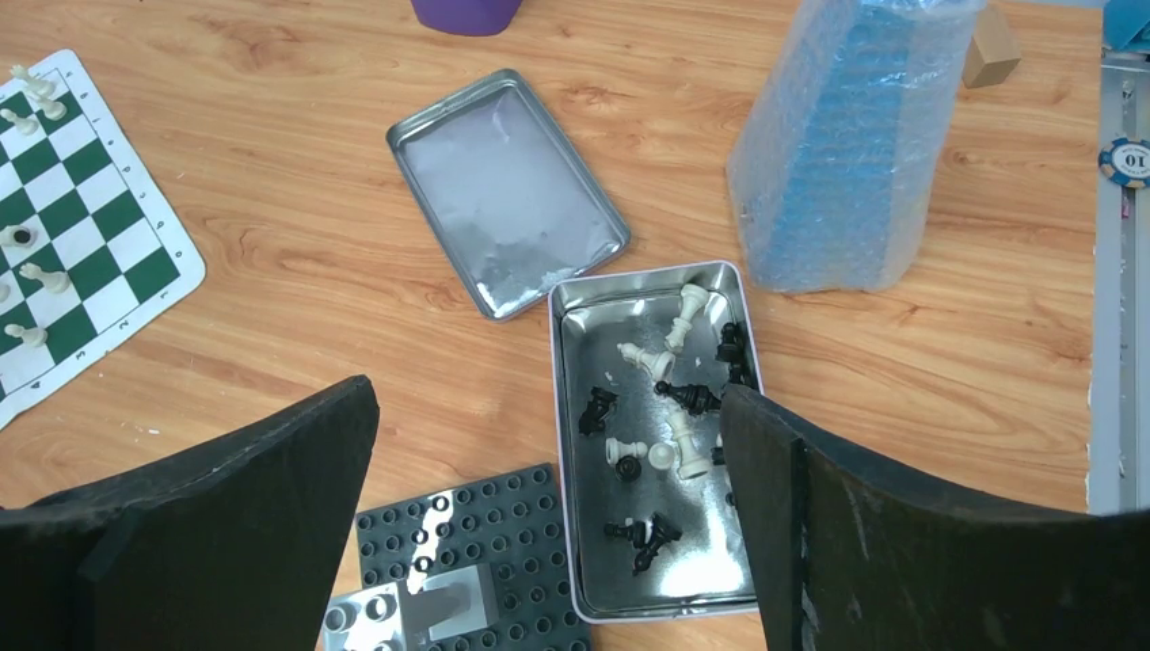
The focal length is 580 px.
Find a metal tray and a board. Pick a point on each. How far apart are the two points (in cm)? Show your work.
Metal tray: pixel (525, 220), depth ≈ 42.8 cm
Board: pixel (82, 195), depth ≈ 49.2 cm
Gap in the image plane ≈ 38.6 cm
Depth gap = 49.2 - 42.8 = 6.4 cm
Distance = √(gap in the image plane² + depth gap²) = √(38.6² + 6.4²) = 39.1 cm
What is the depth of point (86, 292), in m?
0.457
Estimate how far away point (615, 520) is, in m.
0.349
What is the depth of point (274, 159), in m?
0.481
